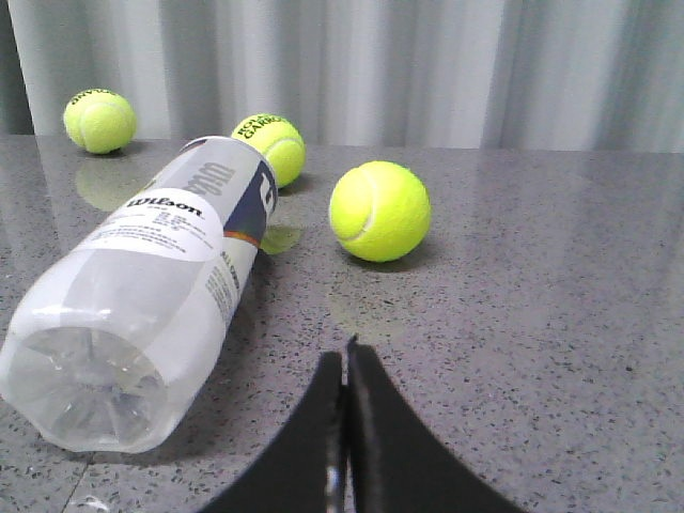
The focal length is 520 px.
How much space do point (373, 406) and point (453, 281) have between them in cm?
26.0

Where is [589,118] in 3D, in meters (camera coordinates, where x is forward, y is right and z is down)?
(0.649, 0.307, -0.154)

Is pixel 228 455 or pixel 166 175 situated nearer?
pixel 228 455

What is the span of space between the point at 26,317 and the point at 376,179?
21.2cm

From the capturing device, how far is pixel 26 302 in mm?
184

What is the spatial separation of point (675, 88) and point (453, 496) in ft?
2.390

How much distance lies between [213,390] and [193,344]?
0.169ft

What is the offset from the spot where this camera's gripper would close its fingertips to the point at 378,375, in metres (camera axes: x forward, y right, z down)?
(-0.018, 0.005, -0.007)

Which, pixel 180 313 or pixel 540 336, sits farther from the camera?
pixel 540 336

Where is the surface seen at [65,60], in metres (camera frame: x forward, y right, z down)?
(0.602, -0.309, -0.208)

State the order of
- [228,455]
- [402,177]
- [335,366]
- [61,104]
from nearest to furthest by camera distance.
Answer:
1. [335,366]
2. [228,455]
3. [402,177]
4. [61,104]

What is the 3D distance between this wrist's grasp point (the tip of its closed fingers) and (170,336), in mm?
95

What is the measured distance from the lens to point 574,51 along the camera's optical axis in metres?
0.618

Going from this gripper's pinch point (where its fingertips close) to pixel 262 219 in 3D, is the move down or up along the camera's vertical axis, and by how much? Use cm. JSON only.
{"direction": "up", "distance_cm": 4.7}

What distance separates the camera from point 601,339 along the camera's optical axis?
0.935 feet

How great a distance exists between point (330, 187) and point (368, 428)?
0.429m

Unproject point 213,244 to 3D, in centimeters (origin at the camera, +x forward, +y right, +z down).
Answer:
(23.7, -5.6, 0.0)

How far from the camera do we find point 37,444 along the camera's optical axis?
0.207 metres

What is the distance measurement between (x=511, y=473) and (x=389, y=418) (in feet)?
0.469

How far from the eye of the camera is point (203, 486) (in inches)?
7.50

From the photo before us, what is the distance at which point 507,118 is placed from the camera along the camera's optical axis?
660 millimetres

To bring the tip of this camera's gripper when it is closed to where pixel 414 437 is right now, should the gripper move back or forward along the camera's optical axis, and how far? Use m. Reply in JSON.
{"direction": "back", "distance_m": 0.038}

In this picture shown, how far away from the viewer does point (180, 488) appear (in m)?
0.190

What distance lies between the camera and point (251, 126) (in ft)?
1.500

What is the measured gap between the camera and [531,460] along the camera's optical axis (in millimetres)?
207

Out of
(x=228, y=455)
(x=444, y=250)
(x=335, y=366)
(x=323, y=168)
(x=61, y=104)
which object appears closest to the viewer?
(x=335, y=366)

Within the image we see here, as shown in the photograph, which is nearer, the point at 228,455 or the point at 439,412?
the point at 228,455
